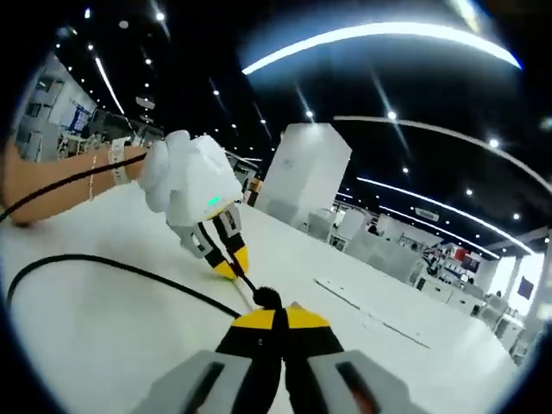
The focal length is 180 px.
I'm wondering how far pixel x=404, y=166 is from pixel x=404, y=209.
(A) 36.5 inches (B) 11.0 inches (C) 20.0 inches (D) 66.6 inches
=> (D)
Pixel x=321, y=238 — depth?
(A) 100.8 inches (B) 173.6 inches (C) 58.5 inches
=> (A)
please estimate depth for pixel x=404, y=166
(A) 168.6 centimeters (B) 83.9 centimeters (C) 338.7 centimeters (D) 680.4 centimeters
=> (C)
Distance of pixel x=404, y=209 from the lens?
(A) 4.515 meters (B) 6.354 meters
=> (A)
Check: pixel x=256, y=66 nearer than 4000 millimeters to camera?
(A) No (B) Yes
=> (B)
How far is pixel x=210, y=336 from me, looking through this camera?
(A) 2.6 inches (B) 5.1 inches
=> (B)
